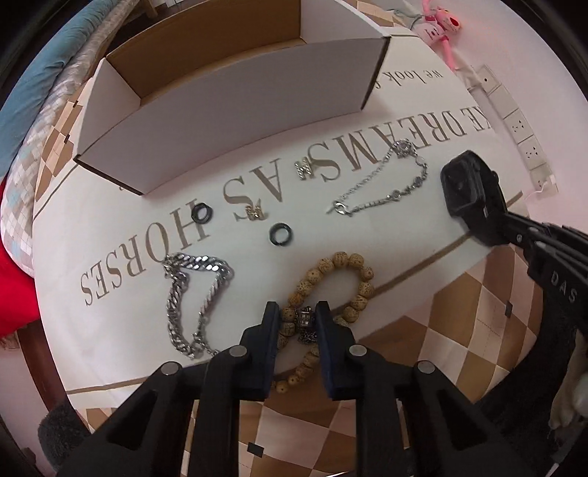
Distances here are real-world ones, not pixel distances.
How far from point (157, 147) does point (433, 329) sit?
8.20 inches

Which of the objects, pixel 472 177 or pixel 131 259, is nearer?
pixel 472 177

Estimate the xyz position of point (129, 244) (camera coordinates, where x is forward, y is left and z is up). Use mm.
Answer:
(134, 123, 4)

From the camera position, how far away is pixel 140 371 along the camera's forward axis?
12.5 cm

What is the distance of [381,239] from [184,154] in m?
0.134

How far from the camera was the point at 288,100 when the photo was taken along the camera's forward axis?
0.109 m

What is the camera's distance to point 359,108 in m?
0.138

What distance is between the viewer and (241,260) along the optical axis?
0.434ft

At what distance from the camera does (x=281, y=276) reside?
0.131 m

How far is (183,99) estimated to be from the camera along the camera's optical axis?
77 mm

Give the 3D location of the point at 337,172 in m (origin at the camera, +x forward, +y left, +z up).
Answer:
(0.137, -0.027, 0.049)

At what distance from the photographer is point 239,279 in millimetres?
131

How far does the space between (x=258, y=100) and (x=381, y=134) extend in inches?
3.57

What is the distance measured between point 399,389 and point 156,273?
0.498ft

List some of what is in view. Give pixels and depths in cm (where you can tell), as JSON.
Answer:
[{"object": "thin silver chain bracelet", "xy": [382, 180]}, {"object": "thick silver chain", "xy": [195, 290]}, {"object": "wooden bead bracelet", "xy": [358, 270]}, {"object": "open white cardboard box", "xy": [235, 121], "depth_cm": 11.2}, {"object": "checkered tabletop", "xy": [474, 323], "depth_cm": 12.6}]

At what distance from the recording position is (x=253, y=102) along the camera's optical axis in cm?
10.1
